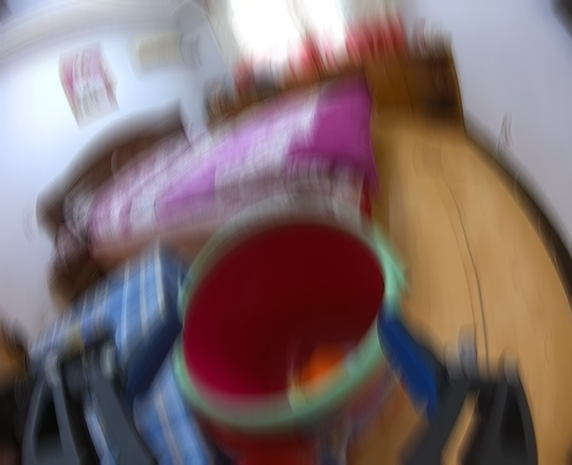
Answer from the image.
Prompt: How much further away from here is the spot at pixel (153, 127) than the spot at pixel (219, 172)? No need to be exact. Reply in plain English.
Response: by 1505 millimeters

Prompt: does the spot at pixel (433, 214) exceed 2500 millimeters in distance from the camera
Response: no

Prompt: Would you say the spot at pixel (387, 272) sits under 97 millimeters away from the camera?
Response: no

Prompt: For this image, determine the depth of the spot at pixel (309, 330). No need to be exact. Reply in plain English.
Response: Depth: 410 millimeters.

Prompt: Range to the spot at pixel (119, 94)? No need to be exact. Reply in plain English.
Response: 1888 millimeters from the camera.

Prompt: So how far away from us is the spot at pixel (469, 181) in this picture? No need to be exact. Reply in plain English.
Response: About 1100 millimeters from the camera.

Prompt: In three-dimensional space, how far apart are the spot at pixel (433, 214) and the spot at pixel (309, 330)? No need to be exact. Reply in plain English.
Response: About 950 millimeters apart.

